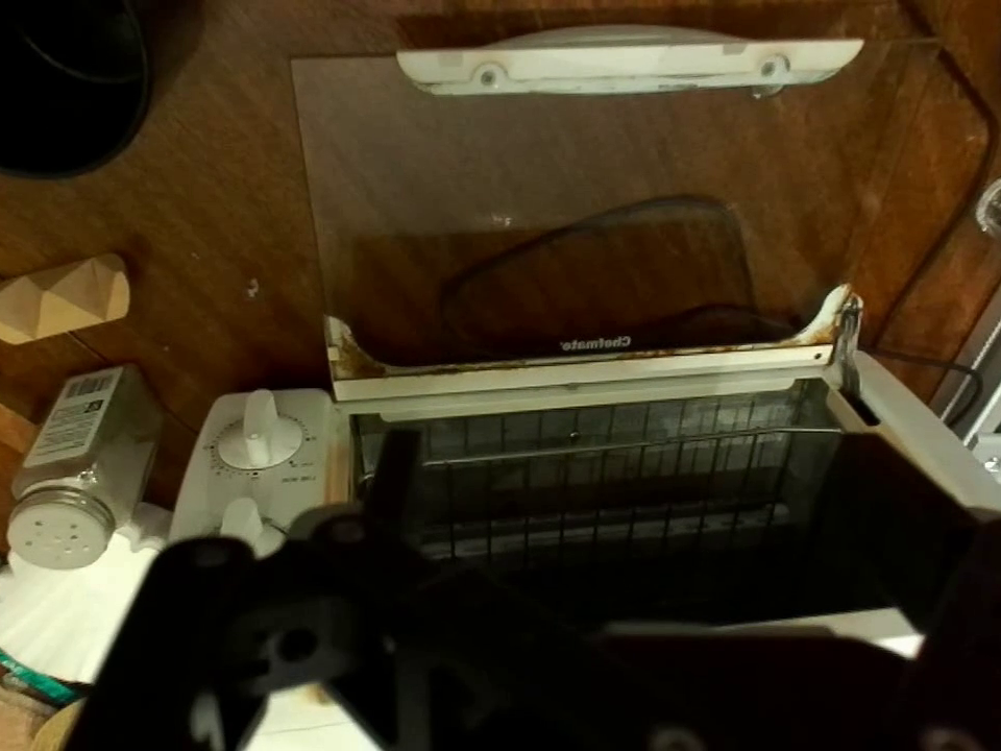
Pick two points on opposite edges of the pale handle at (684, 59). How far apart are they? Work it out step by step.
True size ~ 19.3 cm
Edge pixels: (397, 61), (855, 58)
Size in the image = sqrt((855 - 397)**2 + (61 - 58)**2) = 458 px
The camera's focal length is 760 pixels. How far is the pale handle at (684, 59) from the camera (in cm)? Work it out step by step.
Distance from the camera = focal length * true size / size in the image = 760 * 19.3 / 458 = 32.0 cm
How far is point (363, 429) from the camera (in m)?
0.406
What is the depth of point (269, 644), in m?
0.112
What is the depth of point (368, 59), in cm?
33.5
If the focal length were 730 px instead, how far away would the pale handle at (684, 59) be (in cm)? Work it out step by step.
Distance from the camera = focal length * true size / size in the image = 730 * 19.3 / 458 = 30.8 cm
